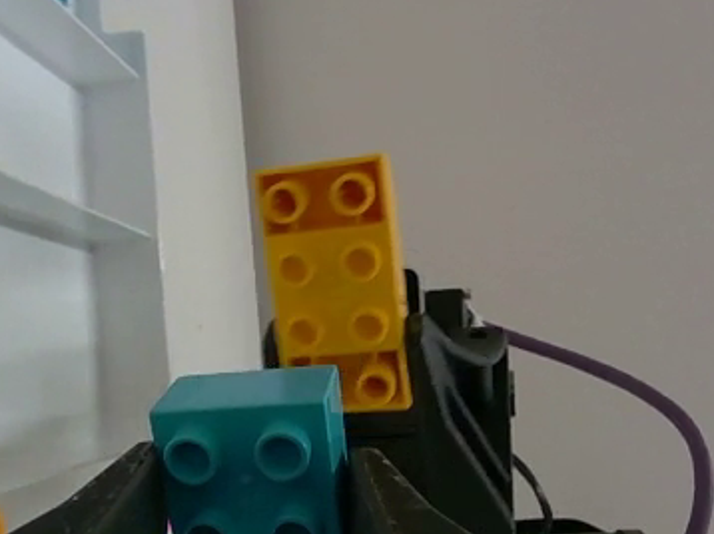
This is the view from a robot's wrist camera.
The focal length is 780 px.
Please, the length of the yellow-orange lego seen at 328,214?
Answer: 62 millimetres
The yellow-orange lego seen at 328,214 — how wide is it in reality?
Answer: 31 millimetres
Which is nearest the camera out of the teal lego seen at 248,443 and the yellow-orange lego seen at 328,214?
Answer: the teal lego
